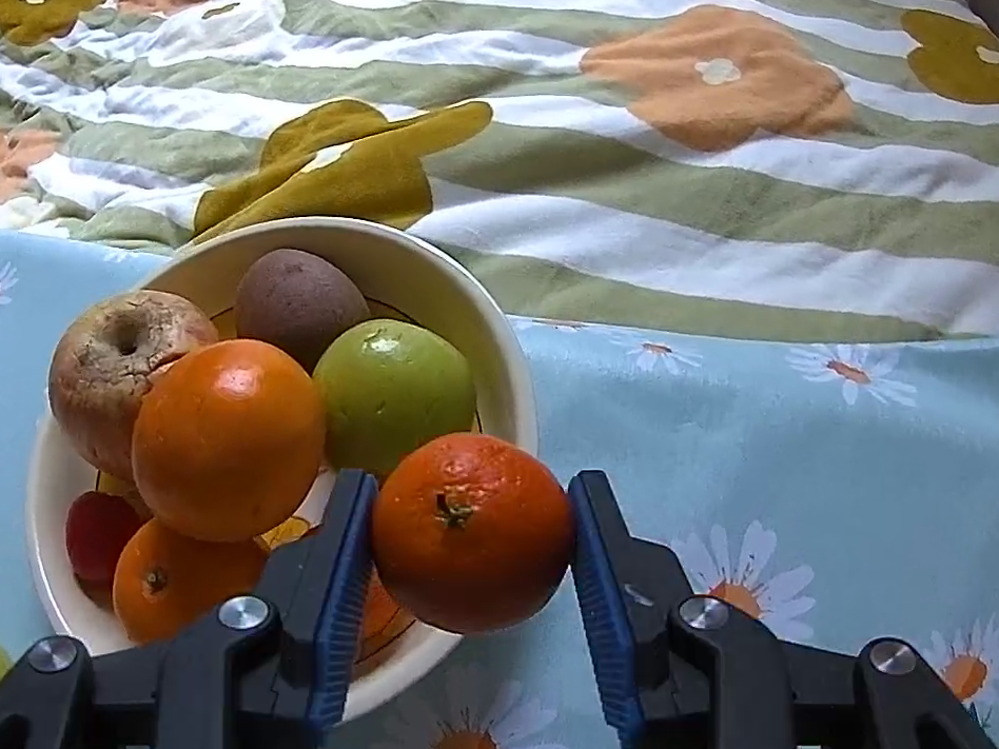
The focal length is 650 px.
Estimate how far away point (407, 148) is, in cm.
56.7
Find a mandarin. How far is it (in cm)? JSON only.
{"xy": [471, 531], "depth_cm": 9.9}
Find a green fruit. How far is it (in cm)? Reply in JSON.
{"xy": [397, 394], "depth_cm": 18.8}
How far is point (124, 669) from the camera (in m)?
0.066
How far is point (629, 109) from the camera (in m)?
0.571
